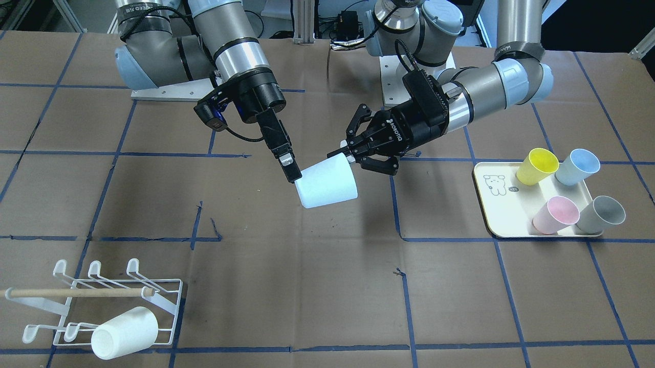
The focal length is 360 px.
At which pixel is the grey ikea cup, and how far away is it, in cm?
(599, 215), 85.3 cm
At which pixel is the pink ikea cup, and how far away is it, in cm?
(559, 213), 87.7 cm
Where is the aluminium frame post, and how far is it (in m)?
(303, 9), 1.090 m
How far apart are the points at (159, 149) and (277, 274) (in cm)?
47.6
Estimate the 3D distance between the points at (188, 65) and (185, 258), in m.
0.434
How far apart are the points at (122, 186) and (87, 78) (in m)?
0.428
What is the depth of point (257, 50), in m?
0.538
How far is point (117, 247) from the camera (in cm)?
82.7
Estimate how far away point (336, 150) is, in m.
0.566
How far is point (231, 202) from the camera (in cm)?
89.9
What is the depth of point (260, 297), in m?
0.779
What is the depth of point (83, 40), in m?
1.151
